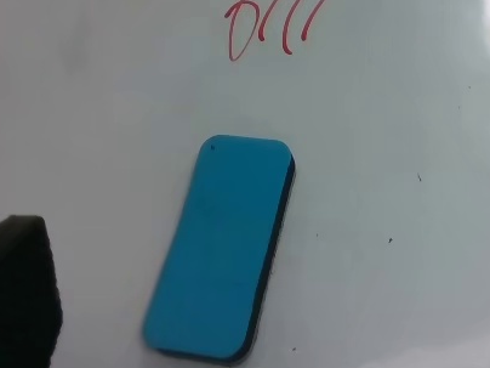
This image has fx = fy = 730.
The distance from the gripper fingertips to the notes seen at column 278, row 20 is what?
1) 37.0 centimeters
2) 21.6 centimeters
1) 37.0 centimeters
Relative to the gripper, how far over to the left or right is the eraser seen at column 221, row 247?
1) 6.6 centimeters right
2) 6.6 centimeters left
2) 6.6 centimeters left
